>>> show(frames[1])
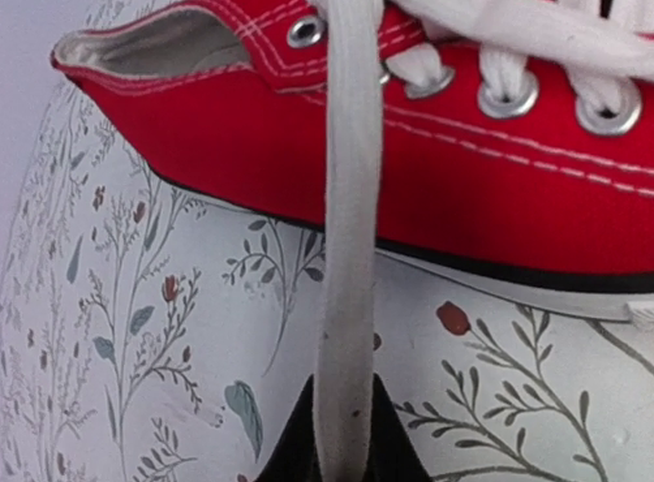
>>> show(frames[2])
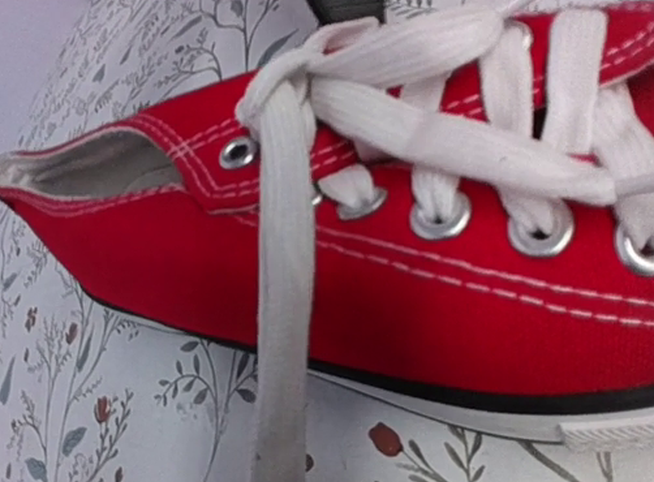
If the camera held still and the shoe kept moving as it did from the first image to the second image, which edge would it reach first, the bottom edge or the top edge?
the bottom edge
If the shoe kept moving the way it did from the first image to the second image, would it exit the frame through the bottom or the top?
the bottom
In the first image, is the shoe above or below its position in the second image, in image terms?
above
